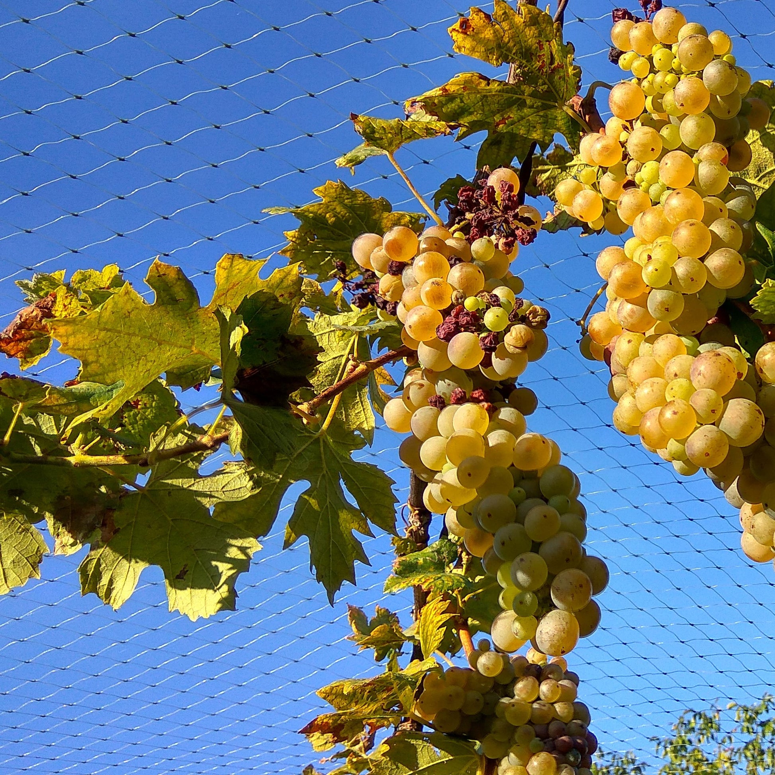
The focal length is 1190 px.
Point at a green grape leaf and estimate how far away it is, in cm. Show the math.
Pixel: (173, 539)
Edges: (102, 600), (246, 476)
Size in pixels = sqrt((246 - 102)^2 + (600 - 476)^2) = 190 px
Physical size: about 9.8 cm
Depth = focal length * physical size / size in pixels = 1190 * 9.8 / 190 = 61.4 cm
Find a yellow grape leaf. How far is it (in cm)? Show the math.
Pixel: (143, 336)
Edges: (63, 352), (213, 316)
Size in pixels = sqrt((213 - 63)^2 + (352 - 316)^2) = 154 px
Physical size: about 7.0 cm
Depth = focal length * physical size / size in pixels = 1190 * 7.0 / 154 = 54.1 cm
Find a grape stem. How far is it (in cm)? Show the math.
Pixel: (350, 380)
Edges: (296, 412), (408, 347)
Size in pixels = sqrt((408 - 296)^2 + (412 - 347)^2) = 129 px
Physical size: about 6.3 cm
Depth = focal length * physical size / size in pixels = 1190 * 6.3 / 129 = 58.1 cm
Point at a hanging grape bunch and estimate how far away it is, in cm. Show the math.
Pixel: (488, 416)
Edges: (438, 226), (550, 652)
Size in pixels = sqrt((550 - 438)^2 + (652 - 226)^2) = 440 px
Physical size: about 18.9 cm
Depth = focal length * physical size / size in pixels = 1190 * 18.9 / 440 = 51.1 cm
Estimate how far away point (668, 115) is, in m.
0.513
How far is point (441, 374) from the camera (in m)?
0.531
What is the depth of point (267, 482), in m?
0.611
